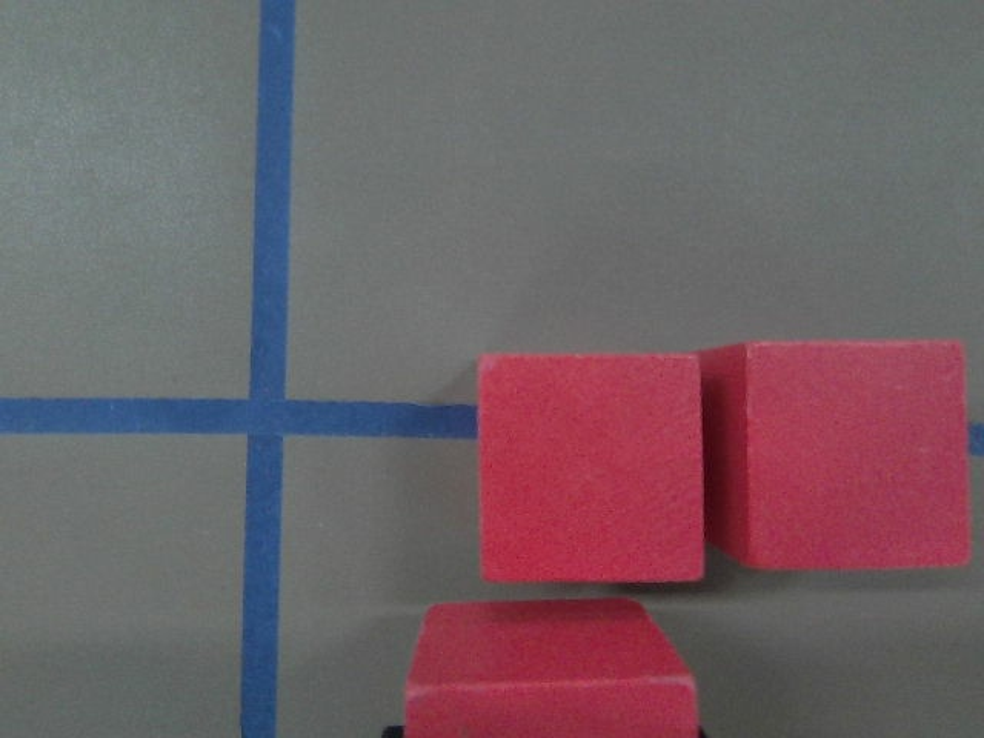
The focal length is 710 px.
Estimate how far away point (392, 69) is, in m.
0.206
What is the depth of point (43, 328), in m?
0.202
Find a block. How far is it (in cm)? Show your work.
Position in the image: (835, 438)
Opposite edges: (834, 342), (834, 568)
Apparent span = 568 - 342 = 226 px
Physical span ≈ 5.0 cm
Depth = focal length * physical span / apparent span = 710 * 5.0 / 226 = 15.7 cm
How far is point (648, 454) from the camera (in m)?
0.156
